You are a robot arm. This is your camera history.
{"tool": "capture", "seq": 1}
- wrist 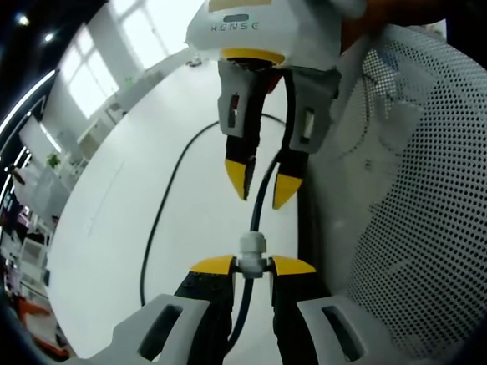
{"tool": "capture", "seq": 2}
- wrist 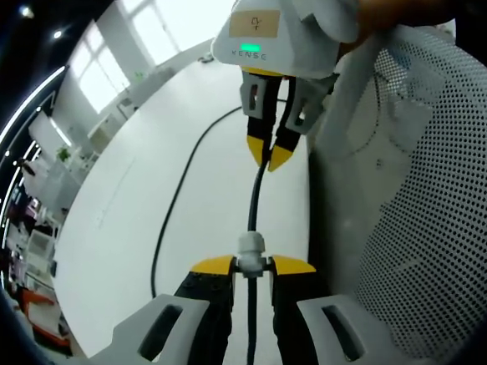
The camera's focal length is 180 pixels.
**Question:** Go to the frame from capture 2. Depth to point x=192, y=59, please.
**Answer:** It's roughly 185.8 cm from the lens.

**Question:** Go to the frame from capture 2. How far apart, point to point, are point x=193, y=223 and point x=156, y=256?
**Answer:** They're about 9.8 cm apart.

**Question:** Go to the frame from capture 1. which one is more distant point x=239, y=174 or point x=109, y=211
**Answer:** Point x=109, y=211 is more distant.

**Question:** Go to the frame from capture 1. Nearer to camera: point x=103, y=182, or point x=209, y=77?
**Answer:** Pretty sure it's point x=103, y=182.

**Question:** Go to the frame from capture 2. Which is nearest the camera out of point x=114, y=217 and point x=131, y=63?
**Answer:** point x=114, y=217

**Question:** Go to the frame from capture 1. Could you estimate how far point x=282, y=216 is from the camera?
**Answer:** I'd say 23.6 cm.

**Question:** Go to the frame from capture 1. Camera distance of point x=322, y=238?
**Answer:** Roughly 20.1 cm from the viewpoint.

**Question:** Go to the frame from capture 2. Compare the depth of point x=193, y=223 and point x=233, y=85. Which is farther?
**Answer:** It would be point x=233, y=85.

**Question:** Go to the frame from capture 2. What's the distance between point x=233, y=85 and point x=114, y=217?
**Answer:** Roughly 62.3 cm.

